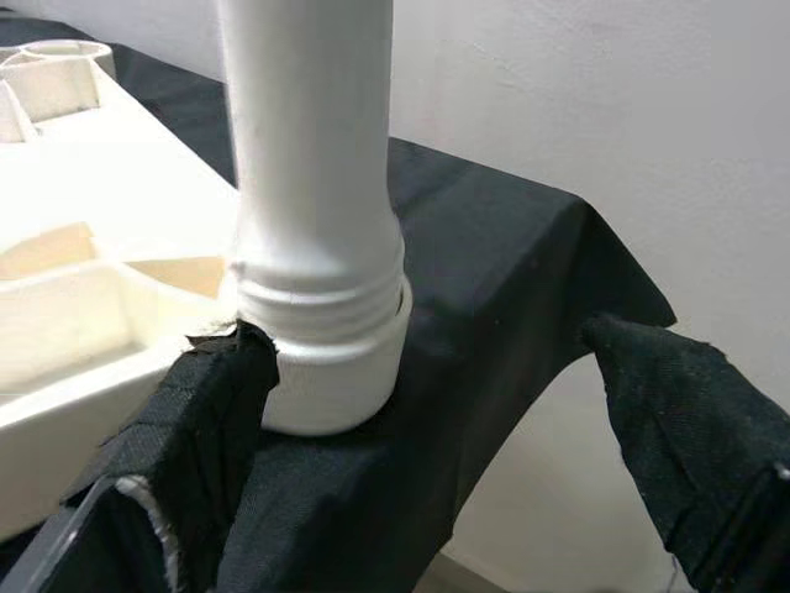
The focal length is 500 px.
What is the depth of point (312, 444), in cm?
16.8
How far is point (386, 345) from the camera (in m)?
0.16
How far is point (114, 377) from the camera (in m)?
0.12
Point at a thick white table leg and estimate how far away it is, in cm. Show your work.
Position in the image: (316, 268)
Edges: (240, 219), (390, 209)
Size in the image = sqrt((390 - 240)^2 + (219 - 209)^2) = 150 px
Actual size: about 4.4 cm
Distance from the camera = focal length * actual size / size in the image = 500 * 4.4 / 150 = 14.7 cm
